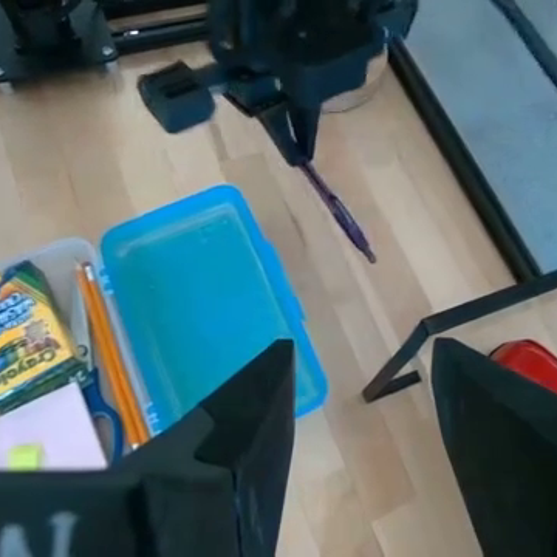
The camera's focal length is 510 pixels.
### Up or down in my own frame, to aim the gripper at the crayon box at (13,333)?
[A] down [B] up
A

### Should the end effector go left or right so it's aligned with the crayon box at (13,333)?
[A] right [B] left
B

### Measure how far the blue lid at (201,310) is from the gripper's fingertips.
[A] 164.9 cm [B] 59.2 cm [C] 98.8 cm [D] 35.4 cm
D

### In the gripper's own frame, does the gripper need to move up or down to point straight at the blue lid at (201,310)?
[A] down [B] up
A

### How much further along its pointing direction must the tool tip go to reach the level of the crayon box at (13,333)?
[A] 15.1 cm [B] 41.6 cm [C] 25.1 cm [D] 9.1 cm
C

